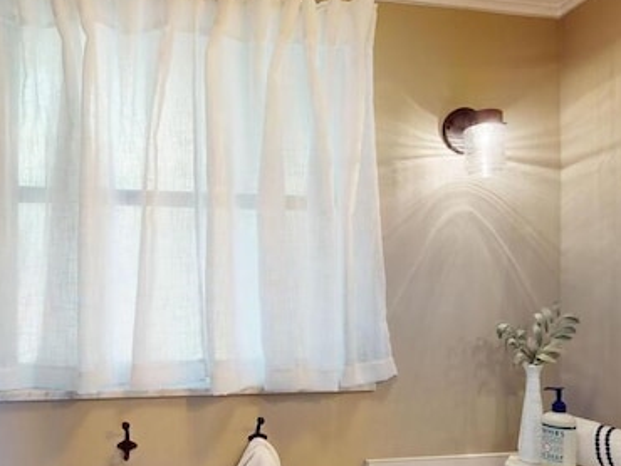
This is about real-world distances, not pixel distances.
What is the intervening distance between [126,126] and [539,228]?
48.8 inches

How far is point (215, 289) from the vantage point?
1347 millimetres

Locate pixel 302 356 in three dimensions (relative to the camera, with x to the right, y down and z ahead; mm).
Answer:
(-23, 331, 1405)

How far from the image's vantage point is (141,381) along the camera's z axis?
50.4 inches

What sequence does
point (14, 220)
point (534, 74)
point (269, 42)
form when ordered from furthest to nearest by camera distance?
point (534, 74) > point (269, 42) > point (14, 220)

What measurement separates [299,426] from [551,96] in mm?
1260

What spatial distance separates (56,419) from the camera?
127 centimetres

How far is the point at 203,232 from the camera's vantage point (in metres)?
1.39

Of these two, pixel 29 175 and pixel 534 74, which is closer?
pixel 29 175

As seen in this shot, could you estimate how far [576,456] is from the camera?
1406 millimetres

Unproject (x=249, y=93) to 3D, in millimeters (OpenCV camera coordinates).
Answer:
(-170, -368, 1479)

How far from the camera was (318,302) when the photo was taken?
1.46 metres

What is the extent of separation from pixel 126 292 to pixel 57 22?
694 millimetres

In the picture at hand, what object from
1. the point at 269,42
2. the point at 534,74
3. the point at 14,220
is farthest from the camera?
the point at 534,74

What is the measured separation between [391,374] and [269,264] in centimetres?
47

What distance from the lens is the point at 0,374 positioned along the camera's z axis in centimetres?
120

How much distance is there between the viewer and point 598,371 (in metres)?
1.57

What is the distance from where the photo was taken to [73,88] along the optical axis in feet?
4.39

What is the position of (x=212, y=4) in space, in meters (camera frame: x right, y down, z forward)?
(-0.27, -0.60, 1.49)

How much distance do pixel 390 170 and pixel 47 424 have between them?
3.83ft

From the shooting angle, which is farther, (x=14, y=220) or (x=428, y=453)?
(x=428, y=453)

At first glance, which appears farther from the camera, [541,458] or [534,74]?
[534,74]

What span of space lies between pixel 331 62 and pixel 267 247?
0.55 meters
